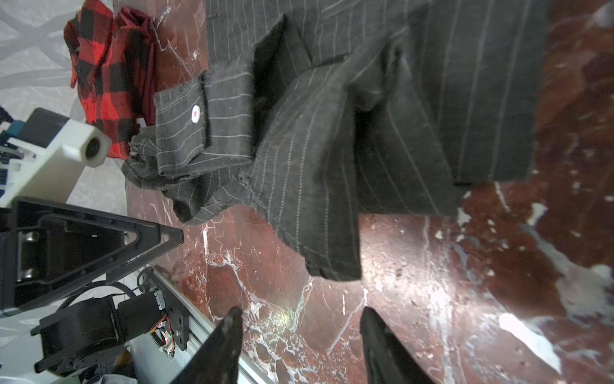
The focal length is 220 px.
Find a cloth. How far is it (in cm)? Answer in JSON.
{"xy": [365, 104], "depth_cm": 9.6}
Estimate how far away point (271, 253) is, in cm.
22.0
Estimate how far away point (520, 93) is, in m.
0.088
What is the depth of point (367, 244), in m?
0.154
